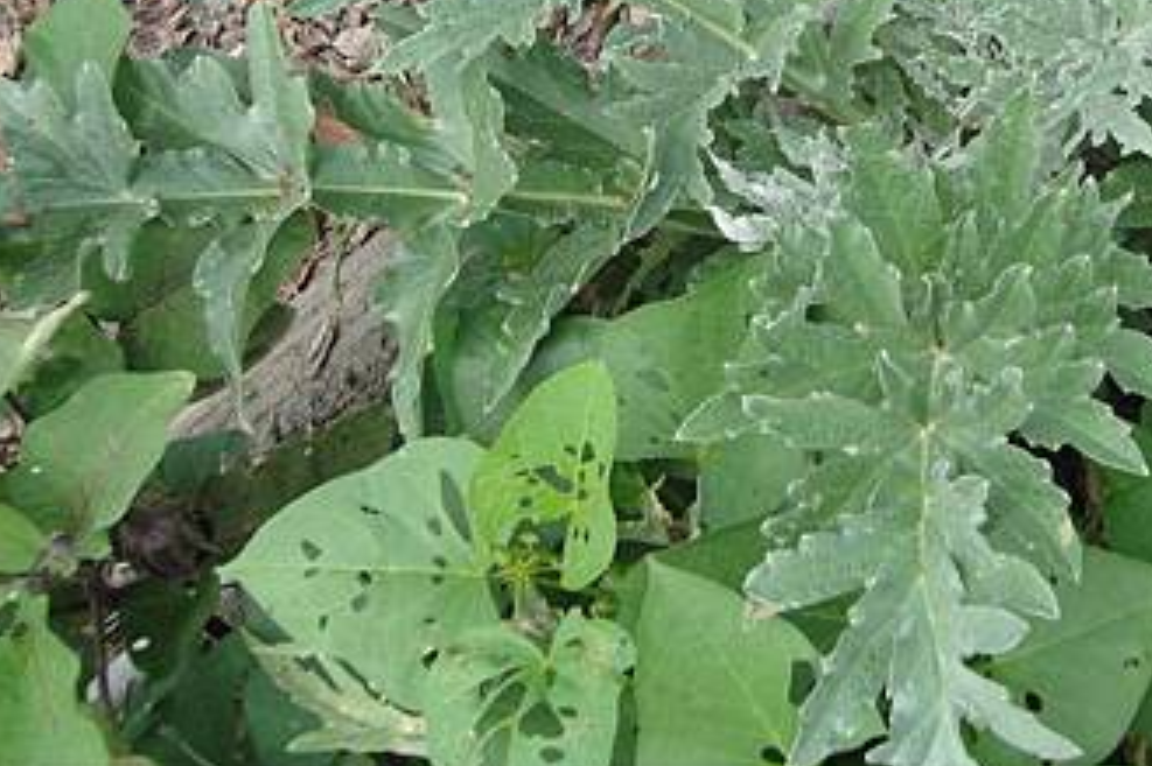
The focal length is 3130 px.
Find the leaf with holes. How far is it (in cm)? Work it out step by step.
Pixel: (376, 568)
Endpoints: (292, 648), (481, 459)
Apparent size = sqrt((481 - 292)^2 + (648 - 459)^2) = 267 px
True size ≈ 10.2 cm
Depth = focal length * true size / apparent size = 3130 * 10.2 / 267 = 119.6 cm
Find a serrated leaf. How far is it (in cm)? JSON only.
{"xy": [929, 438], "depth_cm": 113.5}
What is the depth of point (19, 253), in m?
1.315
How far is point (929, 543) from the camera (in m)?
1.096
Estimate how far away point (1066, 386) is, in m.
1.145
